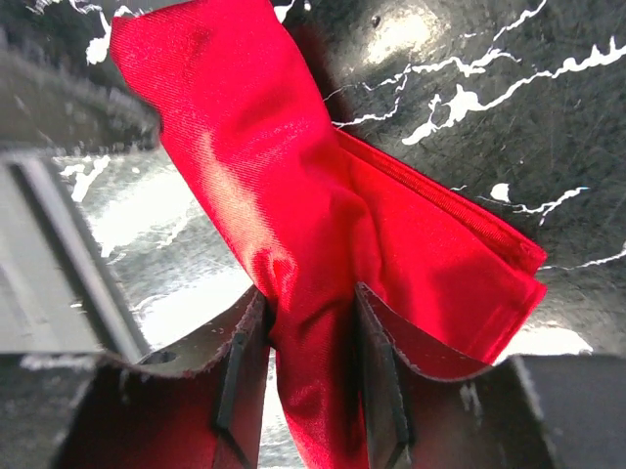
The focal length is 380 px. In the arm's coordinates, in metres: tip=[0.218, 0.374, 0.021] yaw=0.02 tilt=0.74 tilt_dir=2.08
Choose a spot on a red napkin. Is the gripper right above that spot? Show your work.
Red napkin: pixel (318, 212)
Spot straight below the gripper: (323, 279)
Offset right in the picture: about 0.012 m
Offset up in the picture: about 0.034 m
Picture right, in the arm's axes = (cos(yaw), sin(yaw)) = (cos(0.02), sin(0.02)) = (1.000, 0.020)
Picture up, in the arm's axes = (-sin(yaw), cos(yaw)) = (-0.020, 1.000)
Move = offset right * picture right + offset up * picture up = 0.012 * (1.000, 0.020) + 0.034 * (-0.020, 1.000) = (0.011, 0.034) m
Goal = tip + move = (0.218, 0.374) + (0.011, 0.034) = (0.229, 0.408) m
Distance to move = sqrt(0.011^2 + 0.034^2) = 0.036 m
Lined up (within 0.02 m)? 0.036 >= 0.02, so no
